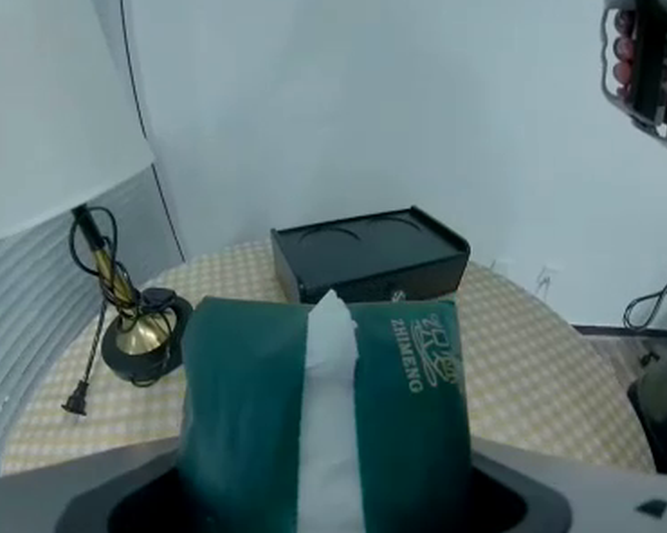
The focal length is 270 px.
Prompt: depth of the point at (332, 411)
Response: 70 millimetres

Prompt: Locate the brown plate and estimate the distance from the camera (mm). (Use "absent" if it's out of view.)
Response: absent

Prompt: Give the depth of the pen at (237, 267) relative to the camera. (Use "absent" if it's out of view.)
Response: absent

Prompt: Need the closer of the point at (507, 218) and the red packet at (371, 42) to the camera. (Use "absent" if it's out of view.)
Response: absent

